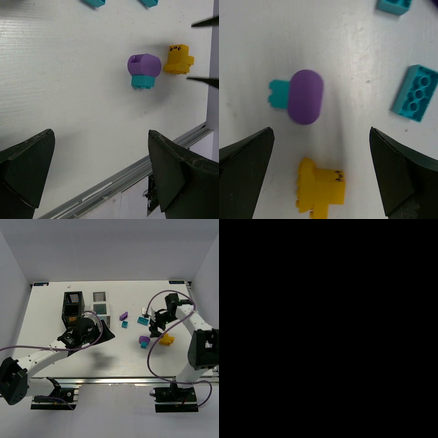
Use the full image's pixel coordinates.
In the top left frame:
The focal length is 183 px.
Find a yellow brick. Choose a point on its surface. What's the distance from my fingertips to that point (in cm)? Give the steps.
Where the fingertips would meet: at (100, 134), depth ~ 14.9 cm
Yellow brick: at (178, 59), depth ~ 40.3 cm
Forward = object depth - fingertip depth = 40.3 - 14.9 = 25.4 cm
Right of the fingertips ~ 16.3 cm
Down from the fingertips ~ -13.6 cm
Straight-line distance = sqrt(forward**2 + right**2 + down**2) = sqrt(25.4**2 + 16.3**2 + (-13.6)**2) = 33.1 cm
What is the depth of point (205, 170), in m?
0.07
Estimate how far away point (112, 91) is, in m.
0.33
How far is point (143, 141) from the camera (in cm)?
41.0
